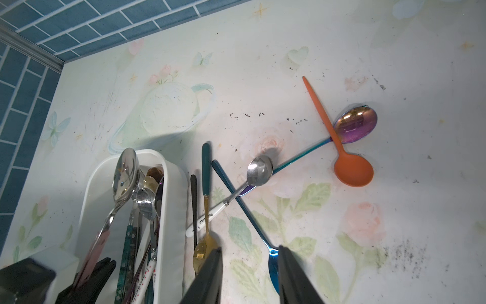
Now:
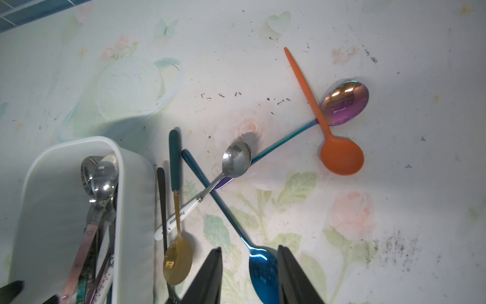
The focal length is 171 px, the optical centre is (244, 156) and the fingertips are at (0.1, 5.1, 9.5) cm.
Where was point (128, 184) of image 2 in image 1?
[168, 188]
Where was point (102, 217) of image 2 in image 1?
[142, 217]
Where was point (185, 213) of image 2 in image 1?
[213, 214]
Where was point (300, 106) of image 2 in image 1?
[316, 125]
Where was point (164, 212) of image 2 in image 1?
[195, 212]
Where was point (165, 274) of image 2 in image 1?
[195, 266]
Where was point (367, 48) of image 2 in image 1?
[376, 77]
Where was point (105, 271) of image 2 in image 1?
[145, 264]
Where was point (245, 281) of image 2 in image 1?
[265, 278]
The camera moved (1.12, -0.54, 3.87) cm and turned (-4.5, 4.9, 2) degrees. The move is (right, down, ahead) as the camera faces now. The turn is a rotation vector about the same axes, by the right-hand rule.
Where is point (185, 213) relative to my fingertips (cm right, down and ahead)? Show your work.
Same point in image 1: (213, 214)
Lens distortion: small
Corrected for the turn = (213, 214) rotated by (4.5, -4.9, -2) degrees = (200, 202)
Shift in x = 200 - 185 = 15 px
Pixels from centre = 200 - 244 = -44 px
Depth = (focal length × move right - pixels from centre × move ahead) / shift = (171 × 1.12 - (-44) × 3.87) / 15 = (191.52 - (-170.28)) / 15 = 361.8 / 15 = 24.1 cm
Right of the camera ≈ -8.3 cm
Down from the camera ≈ 7.5 cm
Offset = (right, down, depth) - fingertips = (-8.3, 7.5, 24.1) - (0.1, 5.1, 9.5) = (-8.4, 2.4, 14.6) cm
Between the fingers? no
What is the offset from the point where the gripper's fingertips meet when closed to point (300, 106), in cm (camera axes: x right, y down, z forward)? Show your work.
Same point in image 1: (316, 125)
Lens distortion: small
Corrected for the turn = (316, 125) rotated by (4.5, -4.9, -2) degrees = (299, 110)
Shift in y = 110 - 106 = 4 px, too small to triangulate
Estimated depth ≈ 22.4 cm
Right of the camera ≈ 7.3 cm
Down from the camera ≈ -6.1 cm
Offset = (right, down, depth) - fingertips = (7.3, -6.1, 22.4) - (0.1, 5.1, 9.5) = (7.2, -11.2, 12.9) cm
Between the fingers? no
